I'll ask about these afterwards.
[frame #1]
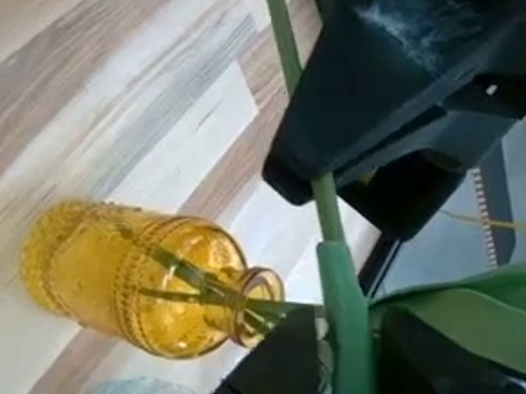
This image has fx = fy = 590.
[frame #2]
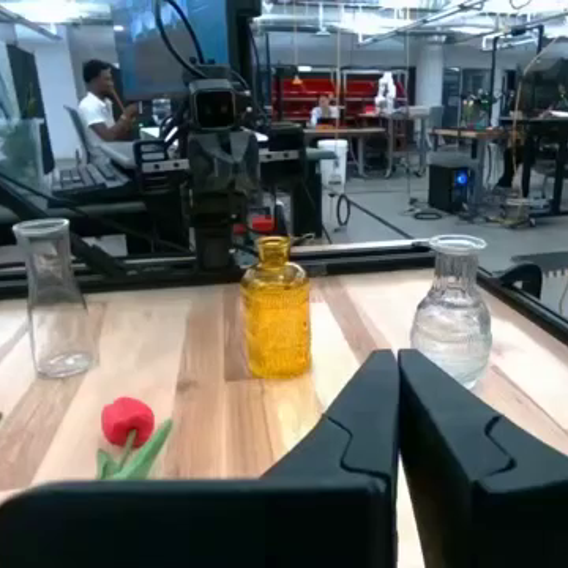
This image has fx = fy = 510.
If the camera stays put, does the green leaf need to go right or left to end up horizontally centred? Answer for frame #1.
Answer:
left
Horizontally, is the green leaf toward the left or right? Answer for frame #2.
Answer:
left
